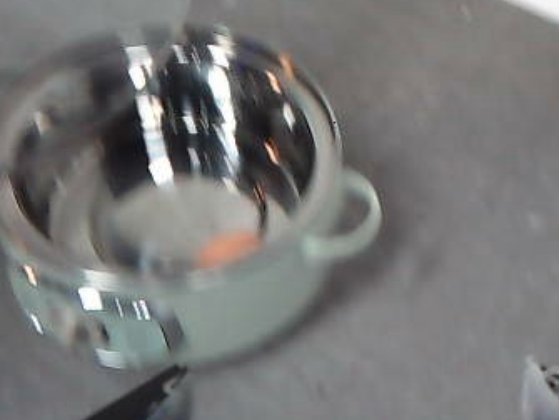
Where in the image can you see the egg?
[224, 247]

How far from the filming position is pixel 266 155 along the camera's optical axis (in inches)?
23.17

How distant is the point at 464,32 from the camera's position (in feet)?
2.593

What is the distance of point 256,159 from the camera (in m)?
0.597

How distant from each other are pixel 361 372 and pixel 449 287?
10.8 centimetres

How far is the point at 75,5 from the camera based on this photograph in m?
0.797

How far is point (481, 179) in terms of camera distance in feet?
2.209

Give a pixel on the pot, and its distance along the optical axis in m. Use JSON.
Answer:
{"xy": [186, 217], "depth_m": 0.621}

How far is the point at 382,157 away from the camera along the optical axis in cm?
68.7

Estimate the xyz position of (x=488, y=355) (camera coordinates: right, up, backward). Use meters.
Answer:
(0.162, -0.114, -0.569)

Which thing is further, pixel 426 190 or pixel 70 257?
pixel 426 190

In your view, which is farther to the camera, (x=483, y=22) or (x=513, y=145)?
(x=483, y=22)

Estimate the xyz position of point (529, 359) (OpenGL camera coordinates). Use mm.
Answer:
(195, -117, -568)

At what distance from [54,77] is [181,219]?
143 mm

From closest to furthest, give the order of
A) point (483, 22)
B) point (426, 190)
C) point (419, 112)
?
point (426, 190) → point (419, 112) → point (483, 22)

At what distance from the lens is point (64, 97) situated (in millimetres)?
556

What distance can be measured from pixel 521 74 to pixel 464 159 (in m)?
0.138

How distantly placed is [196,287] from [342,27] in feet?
1.388

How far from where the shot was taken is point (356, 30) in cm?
78.8
